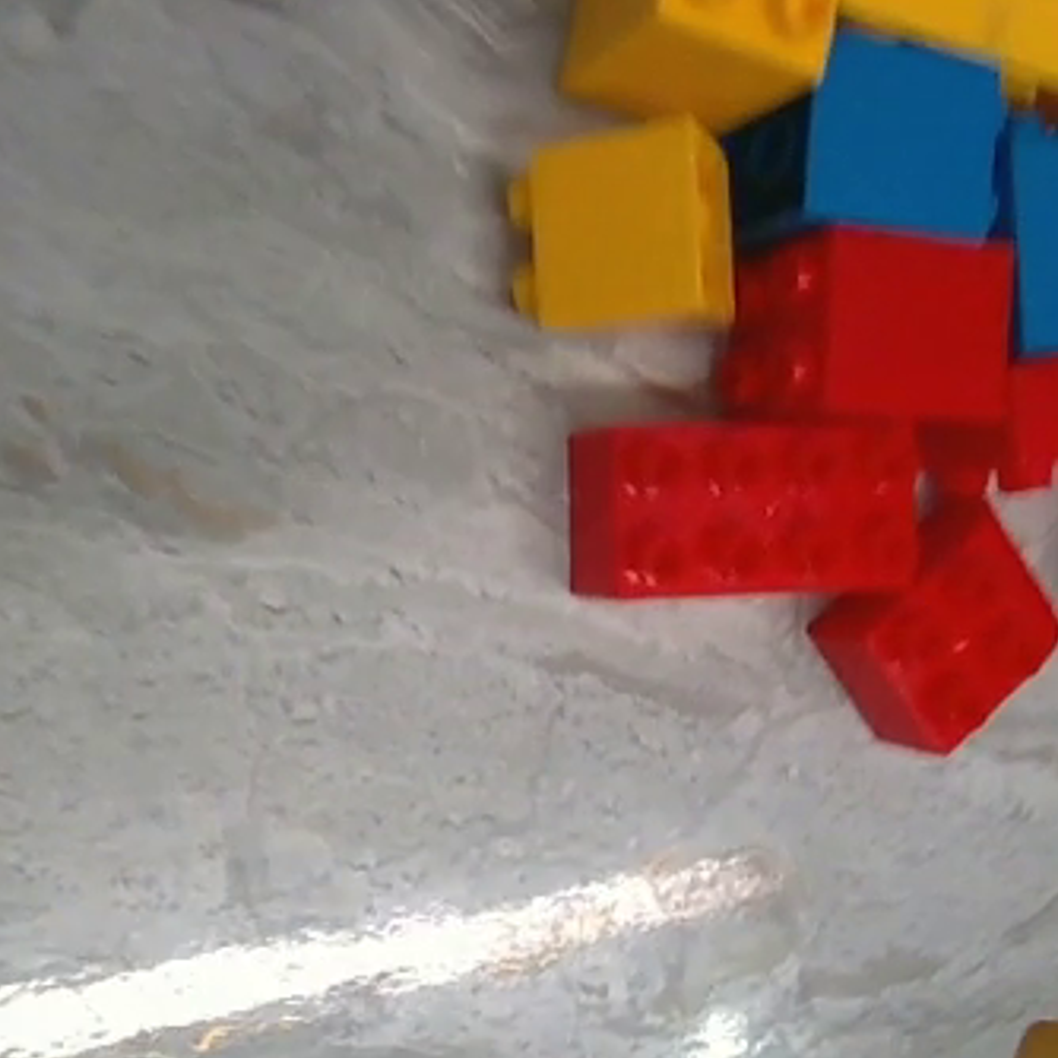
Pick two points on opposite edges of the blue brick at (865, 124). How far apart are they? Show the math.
Physical span ≈ 3.3 cm
Endpoints: (863, 32), (869, 225)
Apparent span = √((869 - 863)² + (225 - 32)²) = 193 px
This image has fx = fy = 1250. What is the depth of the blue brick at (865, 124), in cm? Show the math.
Distance from the camera = focal length · physical span / apparent span = 1250 · 3.3 / 193 = 21.4 cm
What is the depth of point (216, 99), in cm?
21.5
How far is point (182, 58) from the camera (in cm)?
21.3
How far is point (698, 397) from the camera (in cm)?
24.3
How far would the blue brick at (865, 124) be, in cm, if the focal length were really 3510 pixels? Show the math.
Distance from the camera = focal length · physical span / apparent span = 3510 · 3.3 / 193 = 60.0 cm
